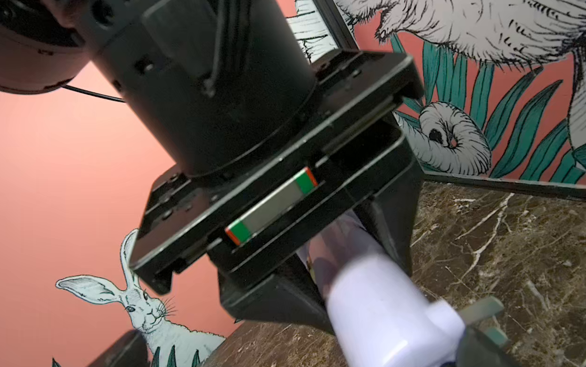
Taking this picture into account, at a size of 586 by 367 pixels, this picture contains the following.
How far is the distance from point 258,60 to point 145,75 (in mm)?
29

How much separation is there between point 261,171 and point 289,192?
10mm

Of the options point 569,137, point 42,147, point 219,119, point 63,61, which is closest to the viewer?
point 219,119

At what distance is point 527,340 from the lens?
331mm

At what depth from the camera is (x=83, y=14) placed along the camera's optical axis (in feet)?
0.24

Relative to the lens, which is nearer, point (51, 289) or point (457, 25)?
point (457, 25)

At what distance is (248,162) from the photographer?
0.303ft

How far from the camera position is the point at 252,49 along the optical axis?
8.1cm

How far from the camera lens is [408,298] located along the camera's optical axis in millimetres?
108

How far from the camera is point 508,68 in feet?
1.55

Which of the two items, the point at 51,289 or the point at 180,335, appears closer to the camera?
the point at 51,289

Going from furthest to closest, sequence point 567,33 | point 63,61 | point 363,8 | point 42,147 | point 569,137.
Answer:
1. point 363,8
2. point 42,147
3. point 569,137
4. point 567,33
5. point 63,61

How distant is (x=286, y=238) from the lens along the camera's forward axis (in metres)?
0.10

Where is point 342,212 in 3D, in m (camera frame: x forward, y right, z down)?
(0.100, 0.015, 0.008)

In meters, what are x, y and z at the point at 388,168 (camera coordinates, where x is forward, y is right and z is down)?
(0.099, 0.030, -0.005)

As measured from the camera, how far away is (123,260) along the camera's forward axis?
25.16 inches

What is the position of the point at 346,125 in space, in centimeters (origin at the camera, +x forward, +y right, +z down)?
(9.2, 1.6, -1.6)

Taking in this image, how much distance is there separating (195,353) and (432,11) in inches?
30.34

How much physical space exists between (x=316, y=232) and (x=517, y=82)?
0.53m

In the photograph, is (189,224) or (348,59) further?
(348,59)

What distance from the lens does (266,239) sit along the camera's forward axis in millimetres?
96

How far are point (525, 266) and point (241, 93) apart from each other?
44.9cm

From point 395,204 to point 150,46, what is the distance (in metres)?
0.09
